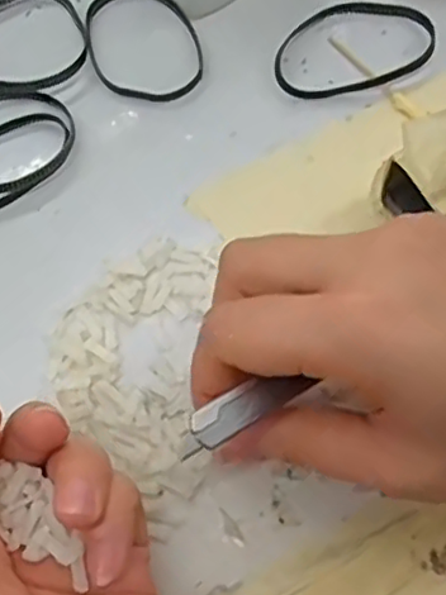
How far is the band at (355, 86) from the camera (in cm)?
31.0
